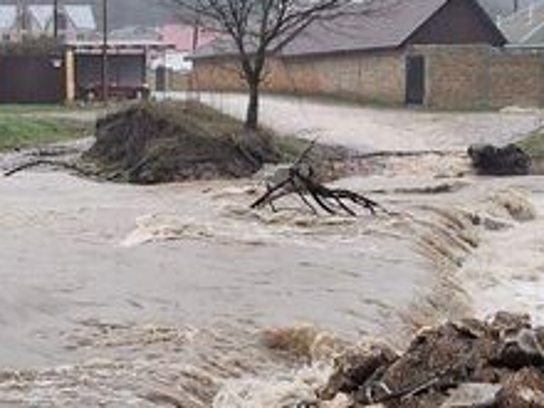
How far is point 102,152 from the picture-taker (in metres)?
28.7

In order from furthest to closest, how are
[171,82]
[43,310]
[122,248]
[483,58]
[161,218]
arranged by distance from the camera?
1. [171,82]
2. [483,58]
3. [161,218]
4. [122,248]
5. [43,310]

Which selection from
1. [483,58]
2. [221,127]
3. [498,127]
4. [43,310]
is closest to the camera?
[43,310]

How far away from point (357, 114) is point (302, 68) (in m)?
15.0

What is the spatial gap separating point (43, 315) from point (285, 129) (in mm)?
29028

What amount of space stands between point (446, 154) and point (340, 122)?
34.4 feet

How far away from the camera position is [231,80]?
6348 centimetres

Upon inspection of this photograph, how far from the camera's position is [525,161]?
2975cm

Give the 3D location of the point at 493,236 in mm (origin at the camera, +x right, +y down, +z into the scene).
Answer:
(3370, 486, 18994)

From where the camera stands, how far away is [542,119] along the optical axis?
139ft

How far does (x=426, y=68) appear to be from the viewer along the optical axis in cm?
5143

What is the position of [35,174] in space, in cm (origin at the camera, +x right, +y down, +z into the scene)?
(-540, -68, 2705)

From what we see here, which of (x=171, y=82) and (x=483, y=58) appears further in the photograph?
(x=171, y=82)

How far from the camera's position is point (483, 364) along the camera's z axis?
7591 mm

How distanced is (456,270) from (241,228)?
10.7 ft

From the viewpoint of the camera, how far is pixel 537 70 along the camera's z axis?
163 ft

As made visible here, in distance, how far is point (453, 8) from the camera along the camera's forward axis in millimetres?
58581

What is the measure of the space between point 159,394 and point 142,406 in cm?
31

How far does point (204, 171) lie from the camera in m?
26.8

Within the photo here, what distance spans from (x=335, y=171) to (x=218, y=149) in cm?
305

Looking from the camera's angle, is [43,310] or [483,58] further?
[483,58]

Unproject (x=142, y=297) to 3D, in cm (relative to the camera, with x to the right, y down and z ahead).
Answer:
(-125, 90, 1145)

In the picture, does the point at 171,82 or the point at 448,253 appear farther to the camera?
the point at 171,82
